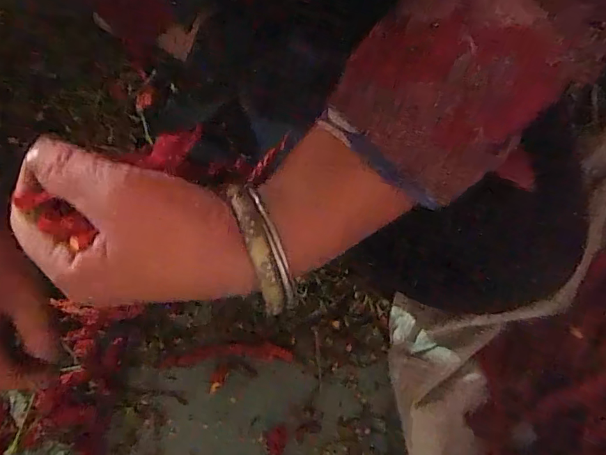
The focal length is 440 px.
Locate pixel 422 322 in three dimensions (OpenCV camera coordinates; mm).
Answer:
(88, 70, 329)

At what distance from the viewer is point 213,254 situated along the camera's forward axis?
0.192 metres

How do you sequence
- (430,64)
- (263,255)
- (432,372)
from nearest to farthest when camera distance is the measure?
(263,255) → (430,64) → (432,372)

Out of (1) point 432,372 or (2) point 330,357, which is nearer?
(1) point 432,372

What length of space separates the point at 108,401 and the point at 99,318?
0.061 m

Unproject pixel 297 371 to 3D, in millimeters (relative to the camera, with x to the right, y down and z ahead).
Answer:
(-4, 107, 331)

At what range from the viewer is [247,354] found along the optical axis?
1.100 ft

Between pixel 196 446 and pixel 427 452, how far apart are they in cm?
16.0

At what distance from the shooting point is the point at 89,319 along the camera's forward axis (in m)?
0.335

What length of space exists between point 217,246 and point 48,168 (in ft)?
0.260

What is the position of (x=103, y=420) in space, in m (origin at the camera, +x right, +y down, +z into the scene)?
(-0.143, 0.139, 0.319)

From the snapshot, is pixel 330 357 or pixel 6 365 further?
pixel 330 357

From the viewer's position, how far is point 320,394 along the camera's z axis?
32.7cm

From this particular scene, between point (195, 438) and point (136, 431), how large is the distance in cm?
4.3

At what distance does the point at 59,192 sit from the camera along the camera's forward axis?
0.616 feet

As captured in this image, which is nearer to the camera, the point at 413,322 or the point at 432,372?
the point at 432,372

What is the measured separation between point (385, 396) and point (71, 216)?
24.9cm

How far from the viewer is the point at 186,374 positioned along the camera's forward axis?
0.335 metres

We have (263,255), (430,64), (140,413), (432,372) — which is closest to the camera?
(263,255)

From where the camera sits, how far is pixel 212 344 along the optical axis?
0.341 metres

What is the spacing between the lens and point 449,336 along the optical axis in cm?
31.3

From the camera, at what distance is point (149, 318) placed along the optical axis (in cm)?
34.3
